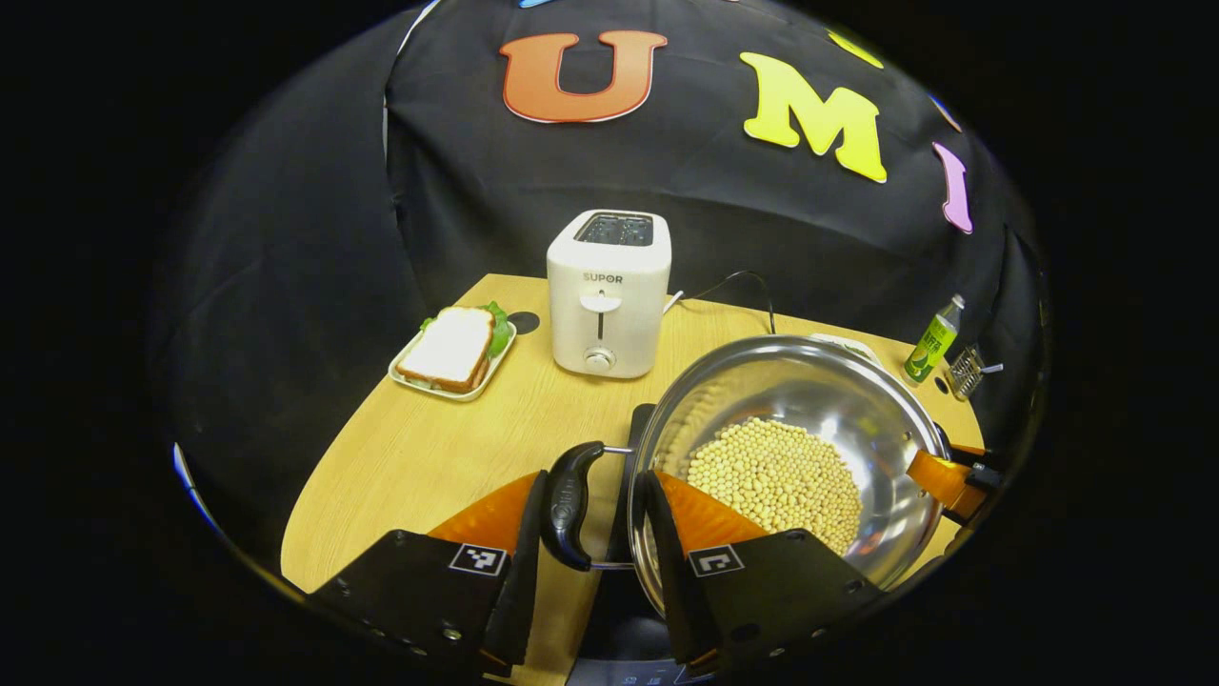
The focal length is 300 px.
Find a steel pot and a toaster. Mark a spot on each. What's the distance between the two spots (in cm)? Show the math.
Steel pot: at (789, 448), depth: about 20.4 cm
Toaster: at (608, 290), depth: about 26.3 cm
Difference across the image: about 21.2 cm
Depth difference = 26.3 - 20.4 = 5.9 cm
Total distance = sqrt(difference across the image^2 + depth difference^2) = sqrt(21.2^2 + 5.9^2) = 22.0 cm
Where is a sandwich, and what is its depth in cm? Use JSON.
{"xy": [449, 349], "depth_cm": 31.2}
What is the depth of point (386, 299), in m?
0.515
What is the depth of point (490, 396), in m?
0.311
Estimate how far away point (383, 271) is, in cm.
48.8
